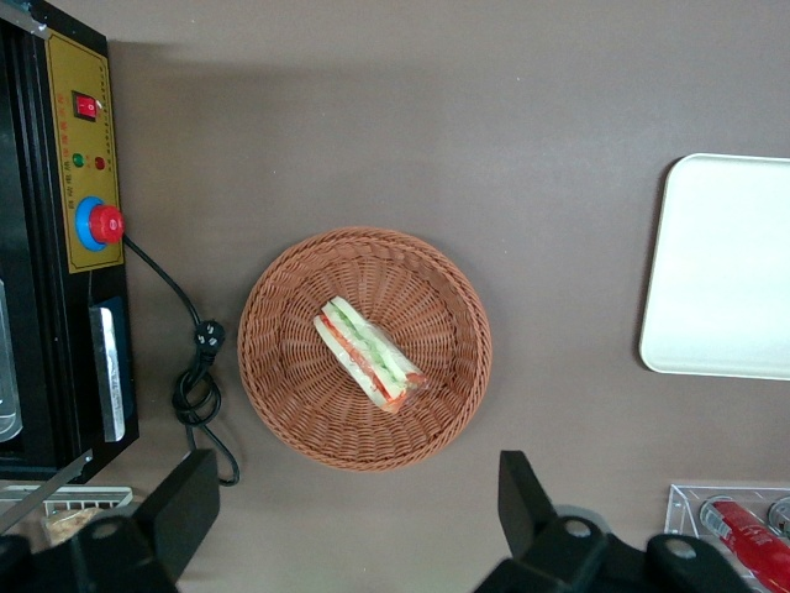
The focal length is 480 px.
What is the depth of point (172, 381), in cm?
61.8
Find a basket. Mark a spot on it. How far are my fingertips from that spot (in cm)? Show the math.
Where the fingertips would meet: at (362, 456), depth ≈ 16.3 cm
Basket: at (278, 371), depth ≈ 59.4 cm
Ahead = object depth - fingertip depth = 59.4 - 16.3 = 43.1 cm
Right of the fingertips ≈ -13.7 cm
Down from the fingertips ≈ 3.2 cm
Straight-line distance = √(ahead² + right² + down²) = √(43.1² + (-13.7)² + 3.2²) = 45.3 cm
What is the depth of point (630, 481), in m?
0.64
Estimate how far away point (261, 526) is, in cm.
65.9
